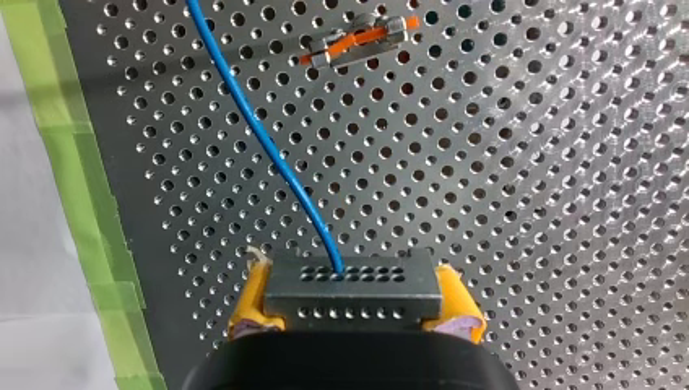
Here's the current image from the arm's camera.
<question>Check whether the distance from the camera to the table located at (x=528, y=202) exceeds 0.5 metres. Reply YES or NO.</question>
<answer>NO</answer>
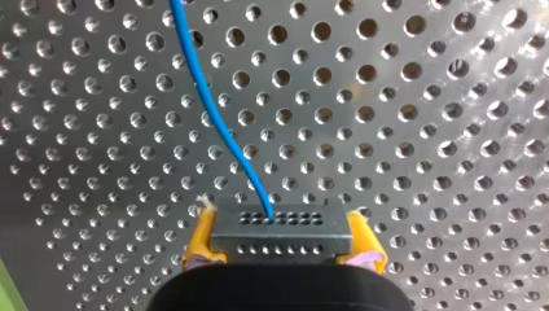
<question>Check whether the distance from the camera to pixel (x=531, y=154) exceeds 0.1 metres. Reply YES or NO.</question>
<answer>YES</answer>
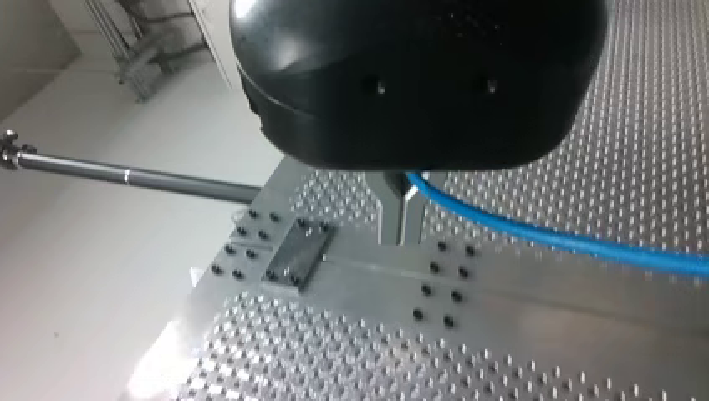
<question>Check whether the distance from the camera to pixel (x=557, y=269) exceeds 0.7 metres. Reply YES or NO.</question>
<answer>NO</answer>
